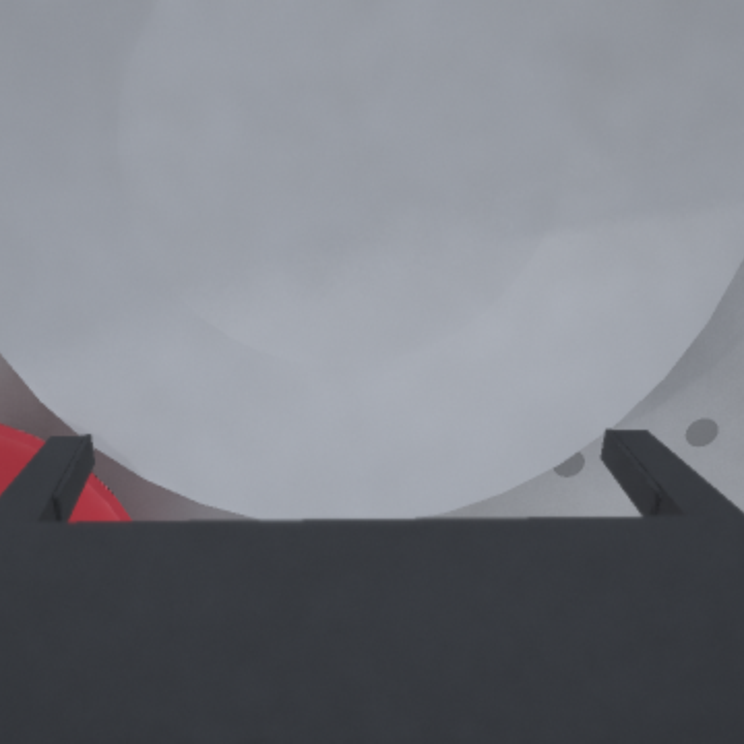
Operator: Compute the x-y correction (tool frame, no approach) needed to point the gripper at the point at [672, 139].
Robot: Right: 8.2 centimeters and up: 5.2 centimeters.
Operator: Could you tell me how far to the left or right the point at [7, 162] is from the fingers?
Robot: Left: 8.1 centimeters.
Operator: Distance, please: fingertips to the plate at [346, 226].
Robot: 7.4 centimeters.
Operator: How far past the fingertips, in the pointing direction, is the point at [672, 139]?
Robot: 6.0 centimeters.
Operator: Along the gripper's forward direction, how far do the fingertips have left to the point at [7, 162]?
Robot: 5.8 centimeters.
